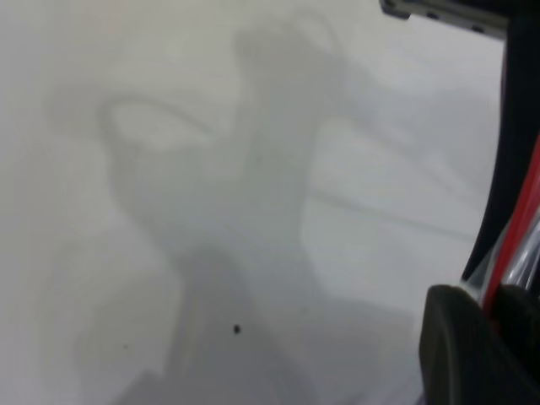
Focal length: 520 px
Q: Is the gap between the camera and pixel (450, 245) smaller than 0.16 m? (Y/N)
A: N
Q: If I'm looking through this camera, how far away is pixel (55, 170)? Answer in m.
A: around 0.27 m
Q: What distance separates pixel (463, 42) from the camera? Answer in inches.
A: around 20 in
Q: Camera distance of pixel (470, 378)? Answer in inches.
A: around 3 in
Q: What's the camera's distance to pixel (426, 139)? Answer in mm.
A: around 431 mm
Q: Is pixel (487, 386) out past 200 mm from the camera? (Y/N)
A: N
